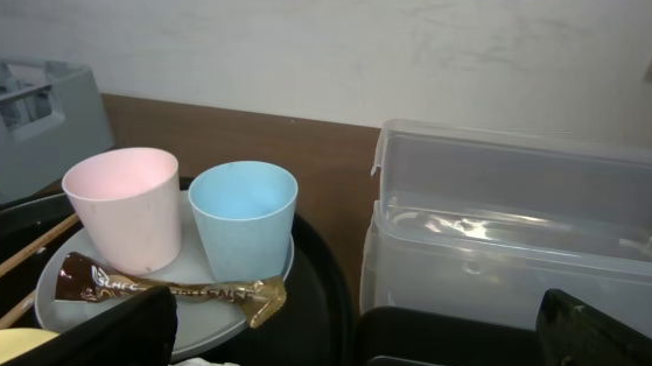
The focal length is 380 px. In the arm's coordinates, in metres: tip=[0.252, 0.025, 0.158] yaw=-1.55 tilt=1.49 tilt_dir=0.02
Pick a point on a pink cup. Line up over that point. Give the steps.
Pink cup: pixel (131, 199)
Going straight down, the gripper lands: below the picture
Offset right in the picture: about -0.147 m
Offset up in the picture: about 0.144 m
Picture right, in the arm's axes = (cos(yaw), sin(yaw)) = (cos(-1.55), sin(-1.55)) = (0.021, -1.000)
Picture up, in the arm's axes = (-sin(yaw), cos(yaw)) = (1.000, 0.021)
Move = offset right * picture right + offset up * picture up = -0.147 * (0.021, -1.000) + 0.144 * (1.000, 0.021) = (0.141, 0.150) m
New position = tip + move = (0.252, 0.025) + (0.141, 0.150) = (0.393, 0.175) m
Length of the move = sqrt(0.141^2 + 0.150^2) = 0.206 m
Already lined up (within 0.02 m)? 0.206 >= 0.02, so no
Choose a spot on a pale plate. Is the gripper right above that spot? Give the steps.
Pale plate: pixel (211, 321)
Going straight down, the gripper lands: below the picture
Offset right in the picture: about -0.095 m
Offset up in the picture: about 0.121 m
Picture right, in the arm's axes = (cos(yaw), sin(yaw)) = (cos(-1.55), sin(-1.55)) = (0.021, -1.000)
Picture up, in the arm's axes = (-sin(yaw), cos(yaw)) = (1.000, 0.021)
Move = offset right * picture right + offset up * picture up = -0.095 * (0.021, -1.000) + 0.121 * (1.000, 0.021) = (0.119, 0.098) m
New position = tip + move = (0.252, 0.025) + (0.119, 0.098) = (0.371, 0.123) m
Length of the move = sqrt(0.119^2 + 0.098^2) = 0.154 m
Lined up (within 0.02 m)? 0.154 >= 0.02, so no
